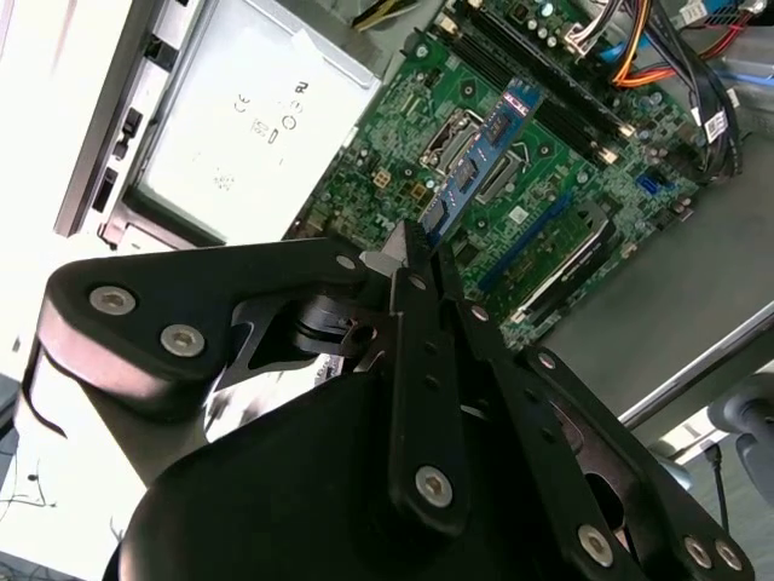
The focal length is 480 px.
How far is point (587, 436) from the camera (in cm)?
10.6
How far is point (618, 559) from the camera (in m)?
0.068
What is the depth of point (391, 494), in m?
0.063
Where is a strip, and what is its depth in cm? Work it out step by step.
Pixel: (478, 164)
Opposite edges: (428, 237), (530, 84)
Apparent size = sqrt((530 - 428)**2 + (237 - 84)**2) = 184 px
True size ~ 5.4 cm
Depth = focal length * true size / apparent size = 480 * 5.4 / 184 = 14.1 cm
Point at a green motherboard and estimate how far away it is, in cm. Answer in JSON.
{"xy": [532, 182], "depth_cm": 37.9}
